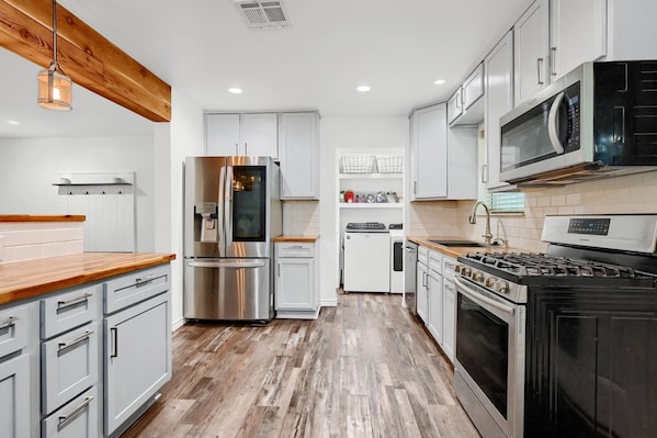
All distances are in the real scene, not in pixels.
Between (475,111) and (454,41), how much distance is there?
83 centimetres

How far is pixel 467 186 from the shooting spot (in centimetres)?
371

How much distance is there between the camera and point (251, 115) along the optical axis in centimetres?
419

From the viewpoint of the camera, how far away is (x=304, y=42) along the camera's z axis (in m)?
2.50

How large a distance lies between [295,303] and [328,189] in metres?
1.49

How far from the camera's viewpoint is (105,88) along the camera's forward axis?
2.56m

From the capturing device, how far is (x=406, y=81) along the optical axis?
3266mm

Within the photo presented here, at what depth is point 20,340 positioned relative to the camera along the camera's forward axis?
46.0 inches

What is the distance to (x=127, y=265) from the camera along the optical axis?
173 cm

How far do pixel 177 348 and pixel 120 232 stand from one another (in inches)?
119

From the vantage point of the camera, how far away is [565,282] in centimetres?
142

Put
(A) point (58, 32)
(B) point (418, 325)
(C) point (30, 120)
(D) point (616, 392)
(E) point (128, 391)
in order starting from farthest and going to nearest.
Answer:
(C) point (30, 120) > (B) point (418, 325) > (A) point (58, 32) > (E) point (128, 391) > (D) point (616, 392)

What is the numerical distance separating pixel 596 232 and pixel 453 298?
1004 mm

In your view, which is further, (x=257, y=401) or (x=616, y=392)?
(x=257, y=401)

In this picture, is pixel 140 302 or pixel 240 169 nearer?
pixel 140 302

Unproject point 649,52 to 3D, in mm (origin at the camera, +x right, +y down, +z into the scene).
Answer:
(1277, -663, 1393)

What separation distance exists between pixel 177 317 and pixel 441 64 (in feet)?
11.4

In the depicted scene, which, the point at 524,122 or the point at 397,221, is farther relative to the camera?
the point at 397,221

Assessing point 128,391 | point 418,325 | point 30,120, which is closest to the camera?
point 128,391

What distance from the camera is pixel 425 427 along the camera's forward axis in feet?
6.24

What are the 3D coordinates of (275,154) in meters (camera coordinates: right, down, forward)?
(-0.63, -0.78, 4.17)

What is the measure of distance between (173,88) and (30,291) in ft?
9.38

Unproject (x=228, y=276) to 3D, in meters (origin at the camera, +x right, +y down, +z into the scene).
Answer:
(-1.05, 0.60, 3.67)
